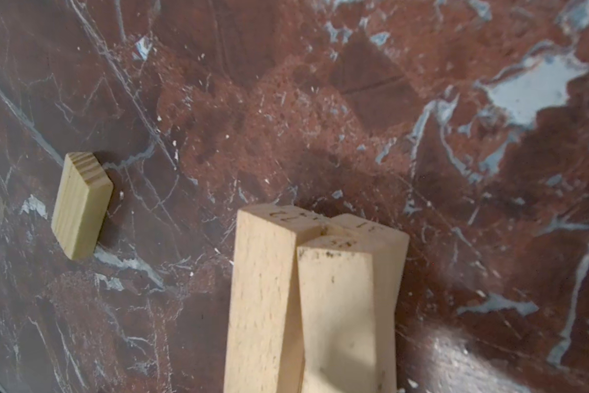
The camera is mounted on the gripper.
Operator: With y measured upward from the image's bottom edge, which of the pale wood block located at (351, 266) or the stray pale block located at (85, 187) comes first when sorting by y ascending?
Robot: the pale wood block
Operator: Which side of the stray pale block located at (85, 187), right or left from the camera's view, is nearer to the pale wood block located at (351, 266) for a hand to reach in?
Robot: right
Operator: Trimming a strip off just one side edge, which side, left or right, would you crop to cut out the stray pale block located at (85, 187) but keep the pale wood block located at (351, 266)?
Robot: left
